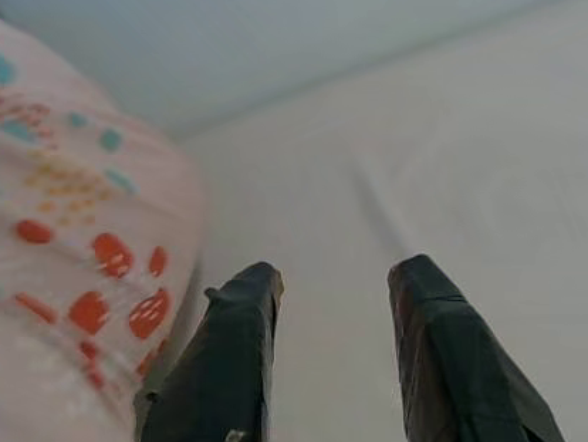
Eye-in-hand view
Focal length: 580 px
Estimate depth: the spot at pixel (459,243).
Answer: That's 19.6 in.
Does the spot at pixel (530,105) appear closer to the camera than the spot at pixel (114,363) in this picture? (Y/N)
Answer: N
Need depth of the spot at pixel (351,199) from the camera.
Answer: Maybe 23.3 in.
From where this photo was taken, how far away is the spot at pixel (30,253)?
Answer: It's roughly 13.3 in from the lens.
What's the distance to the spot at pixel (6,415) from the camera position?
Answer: It's about 10.5 in away.
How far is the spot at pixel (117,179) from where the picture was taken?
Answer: Approximately 17.0 in.
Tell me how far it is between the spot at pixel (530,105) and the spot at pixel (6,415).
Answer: I'd say 21.6 in.
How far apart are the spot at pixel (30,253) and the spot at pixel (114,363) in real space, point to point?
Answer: Straight line: 3.3 in.
